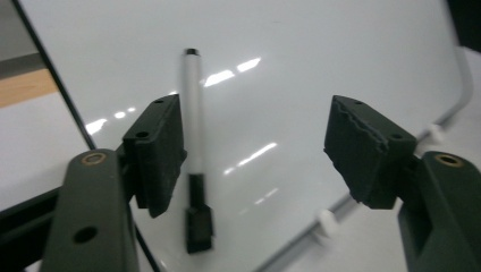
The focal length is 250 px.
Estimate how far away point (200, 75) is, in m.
0.16
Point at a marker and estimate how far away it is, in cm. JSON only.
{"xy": [199, 223], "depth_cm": 14.2}
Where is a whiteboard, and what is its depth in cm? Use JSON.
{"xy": [368, 50], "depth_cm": 23.0}
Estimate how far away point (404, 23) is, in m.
0.26
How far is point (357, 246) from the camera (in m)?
0.21
